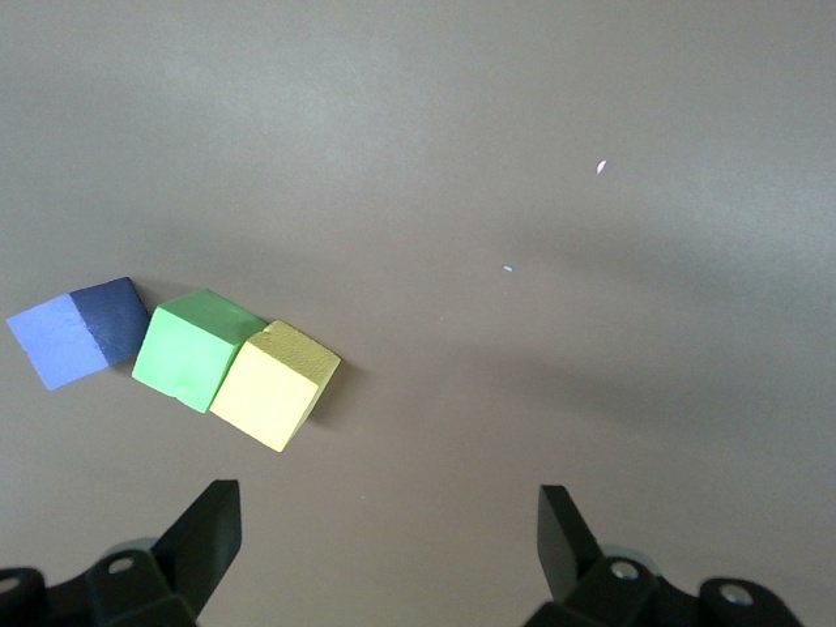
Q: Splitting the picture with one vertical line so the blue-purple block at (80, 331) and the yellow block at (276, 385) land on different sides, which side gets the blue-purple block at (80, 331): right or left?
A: Left.
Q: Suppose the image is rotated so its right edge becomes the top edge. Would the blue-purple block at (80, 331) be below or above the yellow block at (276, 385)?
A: Below.
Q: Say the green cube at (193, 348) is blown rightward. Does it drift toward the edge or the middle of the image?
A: The middle.
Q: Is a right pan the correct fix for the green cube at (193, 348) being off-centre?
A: No.
